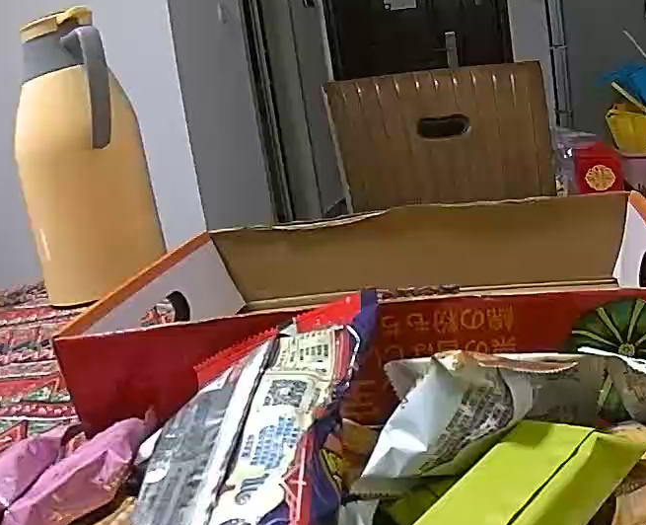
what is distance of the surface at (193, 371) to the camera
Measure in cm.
Roughly 35.7 cm.

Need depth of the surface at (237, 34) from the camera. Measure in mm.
Roughly 3559 mm.

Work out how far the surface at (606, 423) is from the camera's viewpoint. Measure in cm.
Roughly 26.5 cm.

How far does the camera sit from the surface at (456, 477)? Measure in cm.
Roughly 25.0 cm.

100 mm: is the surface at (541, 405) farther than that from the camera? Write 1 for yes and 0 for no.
1

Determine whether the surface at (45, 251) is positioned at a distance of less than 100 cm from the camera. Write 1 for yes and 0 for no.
1

